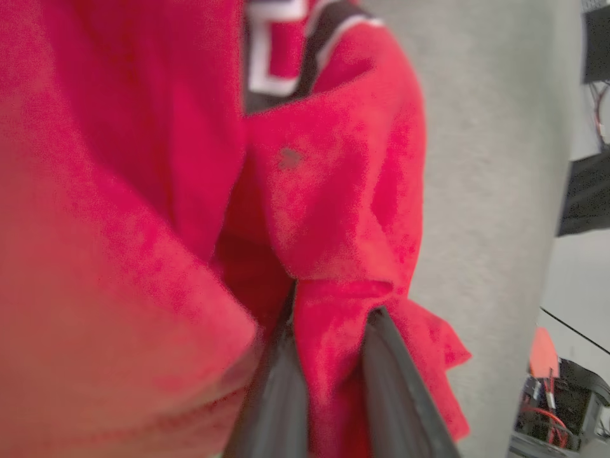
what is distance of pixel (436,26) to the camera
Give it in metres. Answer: 0.166 metres or so.
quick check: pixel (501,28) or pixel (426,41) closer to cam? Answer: Pretty sure it's pixel (426,41).
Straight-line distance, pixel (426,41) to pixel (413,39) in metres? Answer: I'd say 0.010 metres.
